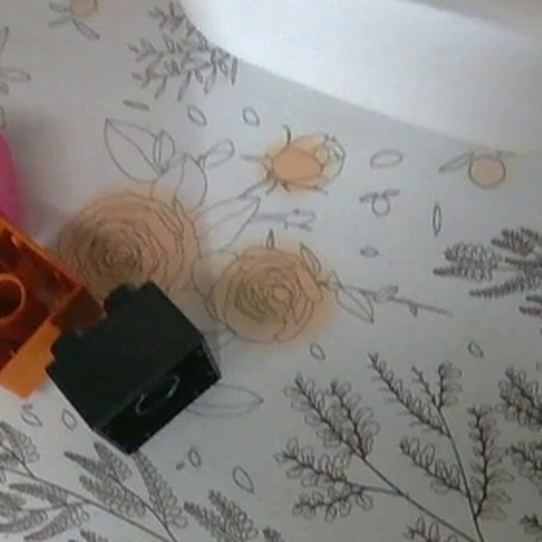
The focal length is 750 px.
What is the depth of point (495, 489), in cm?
17.0
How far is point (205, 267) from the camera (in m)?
0.200
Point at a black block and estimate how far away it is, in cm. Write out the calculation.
Position in the image: (131, 370)
Endpoints: (78, 411), (186, 318)
Apparent size = √((186 − 78)² + (411 − 318)²) = 143 px
Physical size ≈ 3.1 cm
Depth = focal length × physical size / apparent size = 750 × 3.1 / 143 = 16.3 cm
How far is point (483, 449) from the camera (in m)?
0.173
